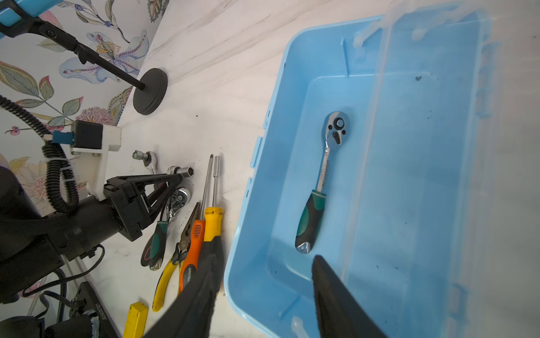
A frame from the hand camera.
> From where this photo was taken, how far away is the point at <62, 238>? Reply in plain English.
From where the picture was taken, the point at <62, 238> is about 20.5 cm away.
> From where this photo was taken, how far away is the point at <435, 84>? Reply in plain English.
From where the picture was taken, the point at <435, 84> is about 19.2 cm away.
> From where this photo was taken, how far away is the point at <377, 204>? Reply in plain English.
From where the picture was taken, the point at <377, 204> is about 19.2 cm away.
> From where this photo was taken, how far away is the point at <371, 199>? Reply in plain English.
From where the picture was taken, the point at <371, 199> is about 19.5 cm away.
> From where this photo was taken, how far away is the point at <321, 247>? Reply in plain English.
From where the picture was taken, the point at <321, 247> is about 20.7 cm away.
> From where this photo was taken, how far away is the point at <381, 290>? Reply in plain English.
From where the picture was taken, the point at <381, 290> is about 17.5 cm away.
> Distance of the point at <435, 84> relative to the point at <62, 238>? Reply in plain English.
Straight-line distance, the point at <62, 238> to the point at <435, 84>: 42.3 cm.
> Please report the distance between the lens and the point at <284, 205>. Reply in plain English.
From where the picture was taken, the point at <284, 205> is about 23.8 cm away.
